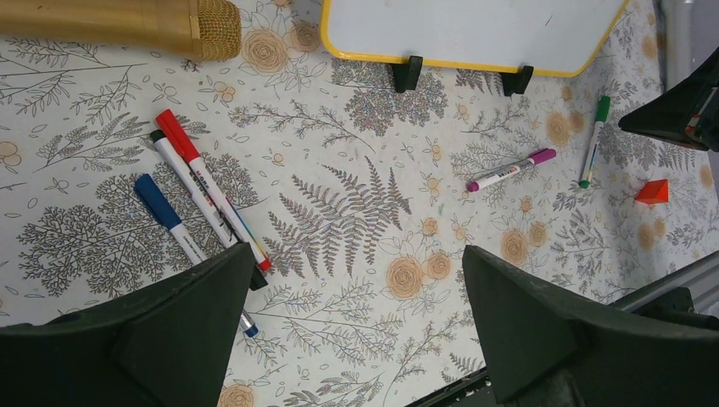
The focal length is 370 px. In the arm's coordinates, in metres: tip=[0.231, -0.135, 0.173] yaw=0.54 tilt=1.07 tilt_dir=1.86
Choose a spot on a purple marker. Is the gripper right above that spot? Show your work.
Purple marker: at (545, 154)
Where the gripper would land: (273, 256)
Error right in the image ≈ 0.313 m
Error up in the image ≈ 0.122 m
Image right, in the arm's axes = (cos(yaw), sin(yaw)) = (cos(0.54), sin(0.54)) = (0.858, 0.514)
Image up, in the arm's axes = (-sin(yaw), cos(yaw)) = (-0.514, 0.858)
Move = error right × image right + error up × image up = 0.313 × (0.858, 0.514) + 0.122 × (-0.514, 0.858) = (0.206, 0.266) m
Goal = tip + move = (0.231, -0.135) + (0.206, 0.266) = (0.437, 0.131) m
Length of the move = √(0.206² + 0.266²) = 0.336 m
Lined up (within 0.02 m)? 0.336 ≥ 0.02, so no
